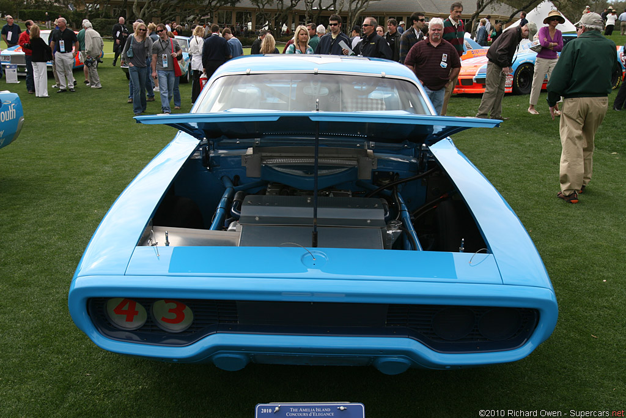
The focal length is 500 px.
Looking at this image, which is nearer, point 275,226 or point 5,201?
point 275,226

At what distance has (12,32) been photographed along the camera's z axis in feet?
44.2

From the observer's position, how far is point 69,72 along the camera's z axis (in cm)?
1143

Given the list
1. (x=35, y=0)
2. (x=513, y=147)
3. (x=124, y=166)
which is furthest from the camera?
(x=35, y=0)

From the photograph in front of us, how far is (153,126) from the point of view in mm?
8234

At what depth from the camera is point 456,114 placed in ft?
29.8

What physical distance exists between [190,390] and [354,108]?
183 cm

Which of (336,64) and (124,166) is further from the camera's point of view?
(124,166)

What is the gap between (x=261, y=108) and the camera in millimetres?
3064

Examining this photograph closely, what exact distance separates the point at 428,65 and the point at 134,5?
32.3 metres

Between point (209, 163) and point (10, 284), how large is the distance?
4.82 feet

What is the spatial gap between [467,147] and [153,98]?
6.61 metres

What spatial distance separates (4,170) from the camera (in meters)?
5.63

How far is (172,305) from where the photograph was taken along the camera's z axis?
6.22ft

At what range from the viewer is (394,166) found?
3.11 meters

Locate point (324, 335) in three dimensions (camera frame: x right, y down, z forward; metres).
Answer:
(0.04, 0.47, 1.86)

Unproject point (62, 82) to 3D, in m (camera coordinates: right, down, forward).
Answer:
(-5.66, -2.85, 11.35)

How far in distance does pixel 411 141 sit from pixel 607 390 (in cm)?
165

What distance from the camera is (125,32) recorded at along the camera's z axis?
49.2 feet

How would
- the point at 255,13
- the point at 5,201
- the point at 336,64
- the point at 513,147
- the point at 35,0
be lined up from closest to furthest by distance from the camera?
the point at 336,64, the point at 5,201, the point at 513,147, the point at 35,0, the point at 255,13

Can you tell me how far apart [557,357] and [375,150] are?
5.07 feet

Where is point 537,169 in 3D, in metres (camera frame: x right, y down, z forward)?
(2.72, -0.48, 6.11)

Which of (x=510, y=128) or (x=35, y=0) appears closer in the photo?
(x=510, y=128)
